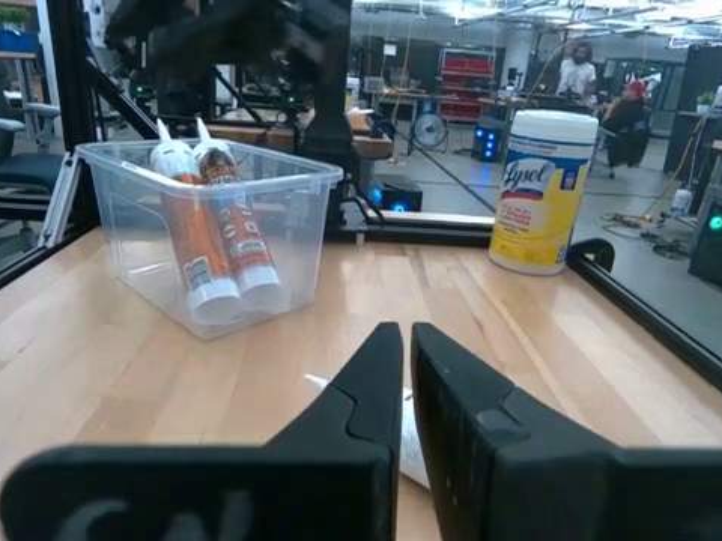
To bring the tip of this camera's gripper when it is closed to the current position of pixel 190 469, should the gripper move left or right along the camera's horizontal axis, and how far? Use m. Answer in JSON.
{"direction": "left", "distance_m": 0.020}

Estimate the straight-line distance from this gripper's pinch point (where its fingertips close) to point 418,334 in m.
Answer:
0.011

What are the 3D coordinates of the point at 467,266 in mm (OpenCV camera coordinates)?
(145, -5, 677)

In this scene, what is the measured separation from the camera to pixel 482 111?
4416 millimetres

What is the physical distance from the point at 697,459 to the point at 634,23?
517.4cm

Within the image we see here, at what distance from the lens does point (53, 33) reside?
0.643 metres

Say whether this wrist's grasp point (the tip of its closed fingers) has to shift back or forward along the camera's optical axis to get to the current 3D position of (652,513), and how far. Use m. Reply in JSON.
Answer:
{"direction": "back", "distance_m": 0.073}

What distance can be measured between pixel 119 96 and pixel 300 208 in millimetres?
403

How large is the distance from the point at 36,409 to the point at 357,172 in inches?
20.15

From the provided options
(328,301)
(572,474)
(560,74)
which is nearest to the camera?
(572,474)

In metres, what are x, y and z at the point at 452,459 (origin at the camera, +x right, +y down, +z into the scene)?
(0.014, 0.030, 0.077)

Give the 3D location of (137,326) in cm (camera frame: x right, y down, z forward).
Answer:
(-21.7, 5.5, 46.5)

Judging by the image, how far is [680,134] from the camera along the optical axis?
12.096 ft

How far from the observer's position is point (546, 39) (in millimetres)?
4262

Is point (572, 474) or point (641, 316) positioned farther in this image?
point (641, 316)

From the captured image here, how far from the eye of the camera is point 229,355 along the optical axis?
0.432m

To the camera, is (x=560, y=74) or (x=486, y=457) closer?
(x=486, y=457)

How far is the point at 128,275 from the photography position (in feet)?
1.764

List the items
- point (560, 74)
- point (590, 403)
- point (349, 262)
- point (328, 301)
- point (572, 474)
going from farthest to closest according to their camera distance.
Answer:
point (560, 74) → point (349, 262) → point (328, 301) → point (590, 403) → point (572, 474)

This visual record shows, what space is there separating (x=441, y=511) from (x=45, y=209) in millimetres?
800

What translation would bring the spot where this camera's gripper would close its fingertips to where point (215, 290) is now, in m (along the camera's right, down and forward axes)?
(-0.137, -0.001, 0.320)

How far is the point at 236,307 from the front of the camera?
454 mm

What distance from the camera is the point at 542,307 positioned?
0.579 m

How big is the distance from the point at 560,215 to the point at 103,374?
1.795 ft

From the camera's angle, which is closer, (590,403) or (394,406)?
(394,406)

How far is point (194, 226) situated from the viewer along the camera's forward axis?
41.5 cm

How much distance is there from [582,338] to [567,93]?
4.434 meters
